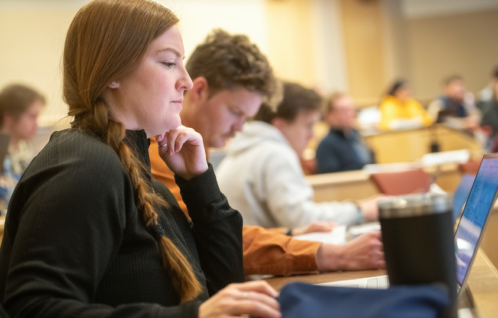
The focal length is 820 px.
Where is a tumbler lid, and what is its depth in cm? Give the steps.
Pixel: (414, 205)
Edge pixels: (378, 208), (450, 201)
Span in the image = √((450 − 378)² + (208 − 201)²) = 72 px
Physical span ≈ 9.5 cm
Depth = focal length × physical span ÷ span in the image = 820 × 9.5 ÷ 72 = 108.2 cm
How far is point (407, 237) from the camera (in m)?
1.069
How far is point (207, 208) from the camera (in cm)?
144.6
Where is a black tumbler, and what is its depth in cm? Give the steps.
Pixel: (420, 242)
Edge pixels: (404, 195), (445, 316)
Span in the image = √((445 − 404)² + (316 − 195)²) = 128 px
Physical span ≈ 16.6 cm
Depth = focal length × physical span ÷ span in the image = 820 × 16.6 ÷ 128 = 106.3 cm
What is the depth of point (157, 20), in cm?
130.6
